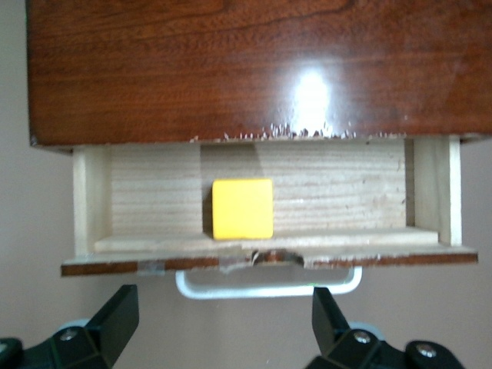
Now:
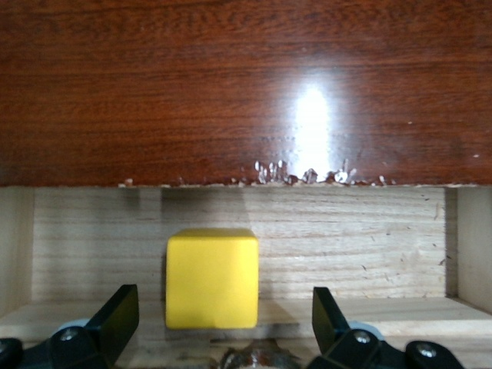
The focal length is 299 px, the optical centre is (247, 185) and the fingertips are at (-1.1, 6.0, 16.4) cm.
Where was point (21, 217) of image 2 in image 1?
[105, 175]
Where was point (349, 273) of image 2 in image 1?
[336, 210]
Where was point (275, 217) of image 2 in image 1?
[282, 171]
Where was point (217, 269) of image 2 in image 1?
[245, 200]
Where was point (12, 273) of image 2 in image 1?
[103, 212]
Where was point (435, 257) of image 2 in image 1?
[398, 198]
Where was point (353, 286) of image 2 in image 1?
[339, 220]
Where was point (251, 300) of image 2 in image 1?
[269, 221]
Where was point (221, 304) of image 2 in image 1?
[249, 223]
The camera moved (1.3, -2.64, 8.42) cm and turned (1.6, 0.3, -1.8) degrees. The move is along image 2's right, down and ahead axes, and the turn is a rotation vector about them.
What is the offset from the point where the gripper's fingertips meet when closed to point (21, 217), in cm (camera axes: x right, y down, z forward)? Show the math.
In image 1: (105, 175)
Lens distortion: small
With the camera's turn undone = (105, 175) rotated by (-1.6, -0.3, 1.8) degrees = (103, 179)
Disparity in x = 103 - 21 = 82 px
Pixels from centre = 103 - 247 = -144 px
Depth = (focal length * move right - pixels from centre * move ahead) / disparity = (299 * 1.3 - (-144) * 8.42) / 82 = (388.7 - (-1212.48)) / 82 = 1601.18 / 82 = 19.5 cm
Right of the camera ~ -15.0 cm
Down from the camera ~ 2.1 cm
From the fingertips = (right, down, depth) - fingertips = (-15.0, 2.1, 19.5) - (-1.1, 6.0, 16.4) = (-13.9, -3.9, 3.1) cm
Between the fingers? no
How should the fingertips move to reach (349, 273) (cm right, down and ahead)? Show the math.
In image 1: (336, 210)
Lens distortion: small
With the camera's turn undone = (336, 210) rotated by (-1.6, -0.3, 1.8) degrees = (334, 221)
Disparity in y = 221 - 273 = -52 px
Pixels from centre = 221 - 185 = 36 px
Depth = (focal length * move down - pixels from centre * move ahead) / disparity = (299 * (-2.64) - 36 * 8.42) / (-52) = (-789.36 - 303.12) / (-52) = -1092.48 / (-52) = 21.0 cm
Right of the camera = (x - centre x) * depth / focal length = (349 - 247) * 21.0 / 299 = 7.2 cm
Down from the camera = (y - centre y) * depth / focal length = (273 - 185) * 21.0 / 299 = 6.2 cm
From the fingertips = (right, down, depth) - fingertips = (7.2, 6.2, 21.0) - (-1.1, 6.0, 16.4) = (8.3, 0.2, 4.6) cm
Between the fingers? no
